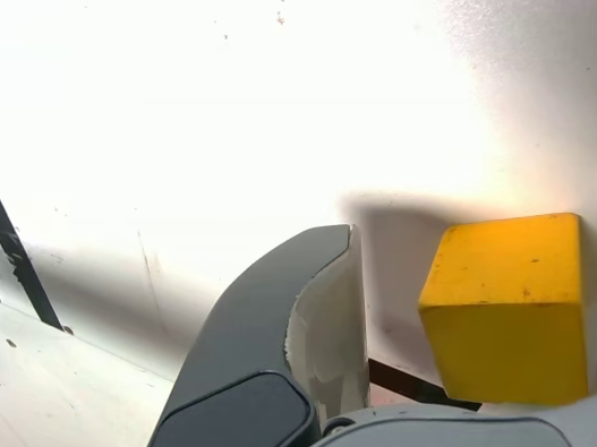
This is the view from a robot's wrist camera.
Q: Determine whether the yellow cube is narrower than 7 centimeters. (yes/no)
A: yes
